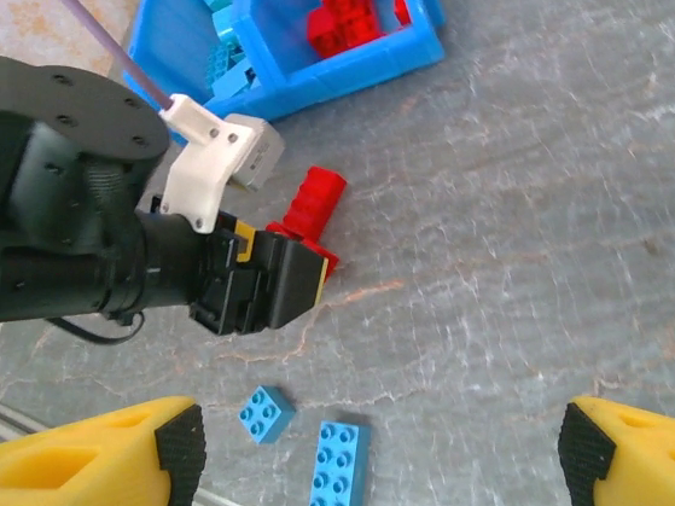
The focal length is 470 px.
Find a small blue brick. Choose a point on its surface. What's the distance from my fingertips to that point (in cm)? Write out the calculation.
Where the fingertips would meet: pixel (381, 417), depth ≈ 9.3 cm
Small blue brick: pixel (266, 416), depth ≈ 36.5 cm
Forward = object depth - fingertip depth = 36.5 - 9.3 = 27.2 cm
Right of the fingertips ≈ -8.8 cm
Down from the fingertips ≈ 10.2 cm
Distance = √(forward² + right² + down²) = √(27.2² + (-8.8)² + 10.2²) = 30.4 cm
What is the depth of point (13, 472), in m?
0.07
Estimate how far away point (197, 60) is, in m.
0.55
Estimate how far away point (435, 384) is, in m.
0.33
